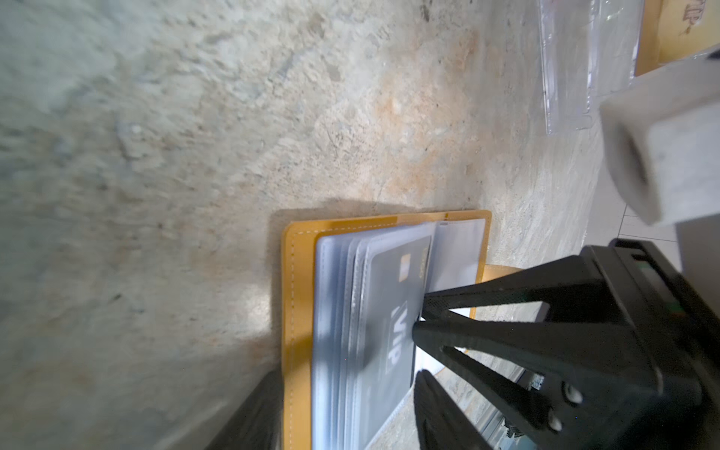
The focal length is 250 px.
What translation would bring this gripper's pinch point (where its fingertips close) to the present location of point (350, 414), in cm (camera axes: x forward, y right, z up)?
(1.2, 0.0, -2.1)

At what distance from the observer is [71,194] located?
51 mm

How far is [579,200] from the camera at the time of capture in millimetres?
408

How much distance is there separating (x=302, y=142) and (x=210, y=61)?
3.0 centimetres

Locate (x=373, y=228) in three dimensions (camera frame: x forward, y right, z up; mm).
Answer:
(105, 10, 3)

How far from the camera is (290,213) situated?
8.3 cm

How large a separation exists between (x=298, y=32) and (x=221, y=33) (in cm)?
2.2

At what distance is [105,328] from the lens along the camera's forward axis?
5.9 cm

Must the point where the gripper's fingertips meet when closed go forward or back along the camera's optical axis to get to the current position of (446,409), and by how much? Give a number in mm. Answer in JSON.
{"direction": "back", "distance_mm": 24}

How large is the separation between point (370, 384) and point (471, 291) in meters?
0.06

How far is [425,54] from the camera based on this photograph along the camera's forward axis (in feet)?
0.36

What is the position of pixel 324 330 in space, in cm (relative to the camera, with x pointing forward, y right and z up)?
(9.3, -0.9, -3.2)

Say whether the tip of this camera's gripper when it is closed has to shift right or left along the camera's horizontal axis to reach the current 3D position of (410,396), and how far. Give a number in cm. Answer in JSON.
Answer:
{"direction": "right", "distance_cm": 3.8}

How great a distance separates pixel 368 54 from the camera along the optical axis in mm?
91

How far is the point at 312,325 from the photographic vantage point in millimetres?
91

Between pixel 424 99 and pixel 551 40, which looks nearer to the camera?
pixel 424 99

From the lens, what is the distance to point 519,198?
0.737 ft

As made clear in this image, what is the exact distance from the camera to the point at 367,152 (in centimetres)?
9.9

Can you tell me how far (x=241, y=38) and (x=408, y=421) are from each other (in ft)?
0.66

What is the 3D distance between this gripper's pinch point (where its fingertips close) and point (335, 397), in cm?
1.5

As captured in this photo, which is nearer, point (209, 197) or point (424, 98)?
point (209, 197)

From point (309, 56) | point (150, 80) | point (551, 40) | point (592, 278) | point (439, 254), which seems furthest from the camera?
point (551, 40)

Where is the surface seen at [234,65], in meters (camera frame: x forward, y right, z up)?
(0.066, -0.030, 0.042)

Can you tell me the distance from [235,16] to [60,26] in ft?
0.11

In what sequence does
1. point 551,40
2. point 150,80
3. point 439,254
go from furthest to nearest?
point 551,40
point 439,254
point 150,80

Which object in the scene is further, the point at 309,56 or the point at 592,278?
the point at 592,278

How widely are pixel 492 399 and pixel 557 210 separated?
300 millimetres
